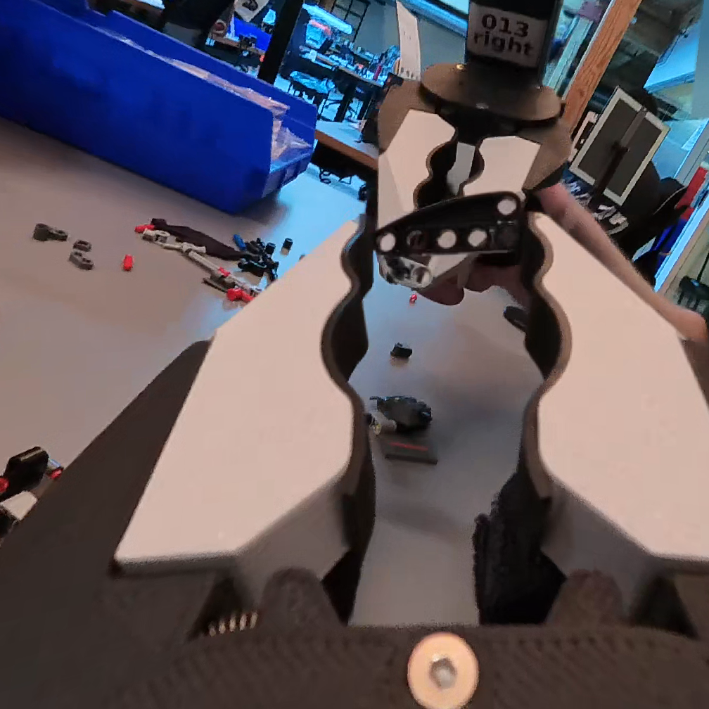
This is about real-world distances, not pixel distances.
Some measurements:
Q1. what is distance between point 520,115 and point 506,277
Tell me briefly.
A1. 0.093 metres or so.

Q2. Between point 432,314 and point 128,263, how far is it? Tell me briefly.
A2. About 0.254 metres apart.

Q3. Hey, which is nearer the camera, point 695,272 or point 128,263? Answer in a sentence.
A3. It's point 128,263.

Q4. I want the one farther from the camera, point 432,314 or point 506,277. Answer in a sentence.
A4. It would be point 432,314.

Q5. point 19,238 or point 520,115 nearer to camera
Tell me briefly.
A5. Point 520,115, I think.

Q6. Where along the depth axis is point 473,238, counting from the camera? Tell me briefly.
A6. 0.141 metres or so.

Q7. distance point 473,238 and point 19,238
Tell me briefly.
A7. 0.306 metres or so.

